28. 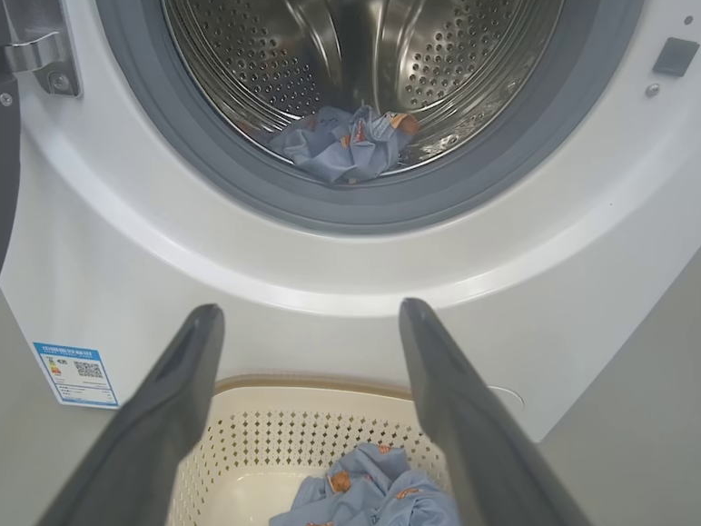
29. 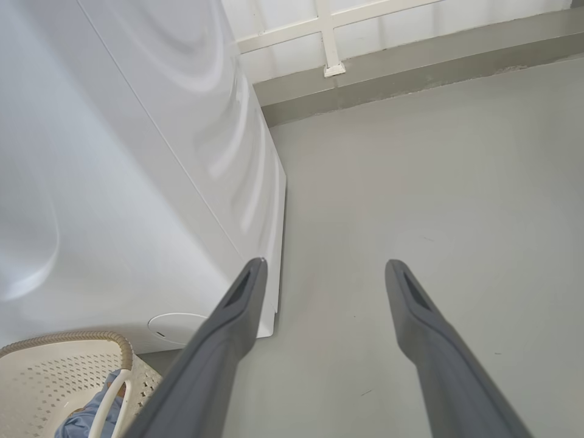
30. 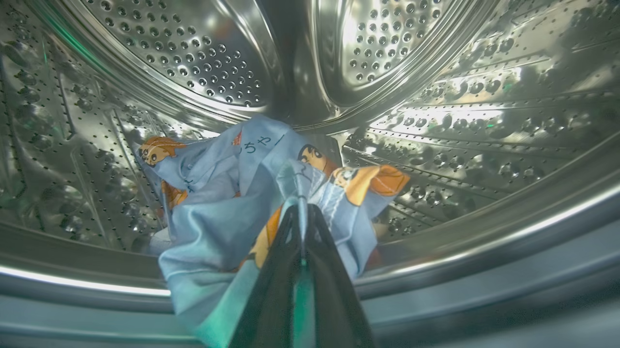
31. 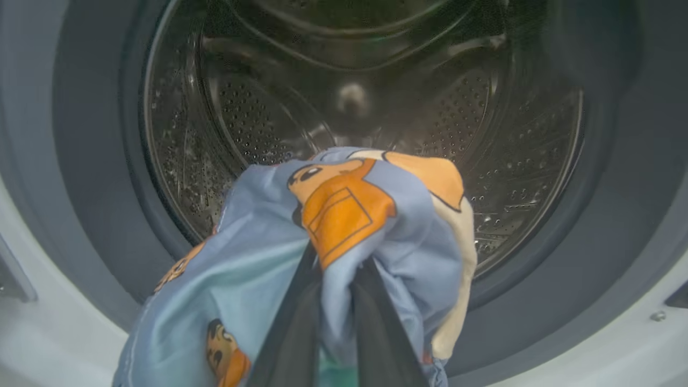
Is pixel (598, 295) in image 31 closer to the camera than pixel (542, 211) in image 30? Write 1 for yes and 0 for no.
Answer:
0
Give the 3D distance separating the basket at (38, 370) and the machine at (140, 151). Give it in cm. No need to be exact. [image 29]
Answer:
44
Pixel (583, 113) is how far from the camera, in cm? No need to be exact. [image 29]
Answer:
61
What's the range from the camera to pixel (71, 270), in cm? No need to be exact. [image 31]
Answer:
12
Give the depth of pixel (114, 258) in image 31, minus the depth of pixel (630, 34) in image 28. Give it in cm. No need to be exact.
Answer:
-12
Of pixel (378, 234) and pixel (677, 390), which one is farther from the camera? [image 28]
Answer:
pixel (677, 390)
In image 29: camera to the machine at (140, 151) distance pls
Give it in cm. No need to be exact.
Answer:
25
